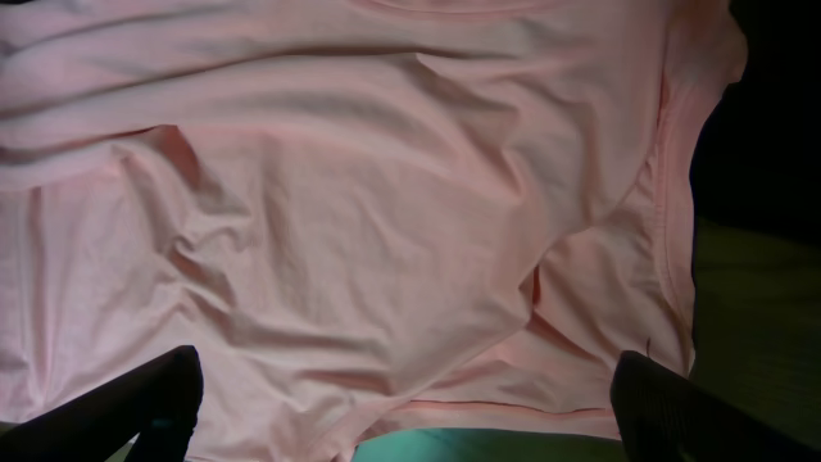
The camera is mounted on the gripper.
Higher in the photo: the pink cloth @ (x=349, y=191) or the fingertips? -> the pink cloth @ (x=349, y=191)
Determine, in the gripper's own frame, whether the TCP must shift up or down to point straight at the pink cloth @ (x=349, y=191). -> down
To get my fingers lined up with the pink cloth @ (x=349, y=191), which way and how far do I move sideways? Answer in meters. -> left 0.043 meters
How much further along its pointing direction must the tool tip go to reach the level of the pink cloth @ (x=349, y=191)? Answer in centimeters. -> 21.8 centimeters
